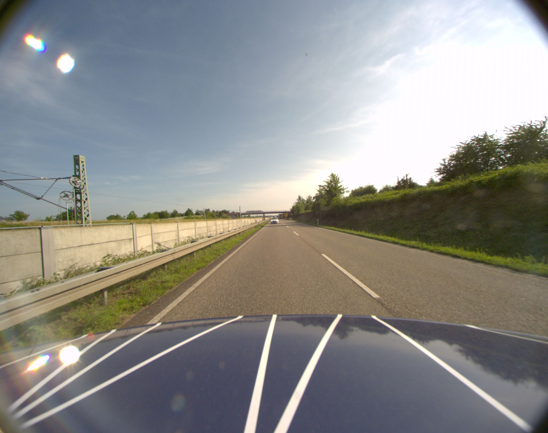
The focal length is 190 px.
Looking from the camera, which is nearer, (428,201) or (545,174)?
(545,174)

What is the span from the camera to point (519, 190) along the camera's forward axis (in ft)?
30.8

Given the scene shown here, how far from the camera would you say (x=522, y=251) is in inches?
263

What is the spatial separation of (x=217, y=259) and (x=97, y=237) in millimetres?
8184

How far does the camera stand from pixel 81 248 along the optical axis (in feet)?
32.3

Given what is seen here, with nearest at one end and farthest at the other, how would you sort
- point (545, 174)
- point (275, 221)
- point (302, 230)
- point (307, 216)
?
point (545, 174) → point (302, 230) → point (275, 221) → point (307, 216)

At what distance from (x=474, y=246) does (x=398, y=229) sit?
19.0 feet

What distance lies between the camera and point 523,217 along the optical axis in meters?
7.92

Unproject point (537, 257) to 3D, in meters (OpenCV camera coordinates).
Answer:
(8.46, 1.25, 6.20)

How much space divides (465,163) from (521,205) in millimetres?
27939

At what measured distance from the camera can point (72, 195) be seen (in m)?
11.3

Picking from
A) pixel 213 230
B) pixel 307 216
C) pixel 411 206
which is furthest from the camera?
pixel 307 216

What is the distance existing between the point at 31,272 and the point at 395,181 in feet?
225

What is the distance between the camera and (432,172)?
105 ft

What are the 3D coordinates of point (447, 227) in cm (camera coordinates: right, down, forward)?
(942, 50, 1051)

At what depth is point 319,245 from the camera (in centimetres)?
1029

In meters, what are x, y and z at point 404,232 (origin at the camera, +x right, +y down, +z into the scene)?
(8.84, 0.93, 13.11)

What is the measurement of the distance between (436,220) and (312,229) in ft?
39.1

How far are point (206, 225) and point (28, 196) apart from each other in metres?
21.7

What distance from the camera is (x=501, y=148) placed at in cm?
2593

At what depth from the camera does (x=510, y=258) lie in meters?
6.70

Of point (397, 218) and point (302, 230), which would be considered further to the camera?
point (302, 230)
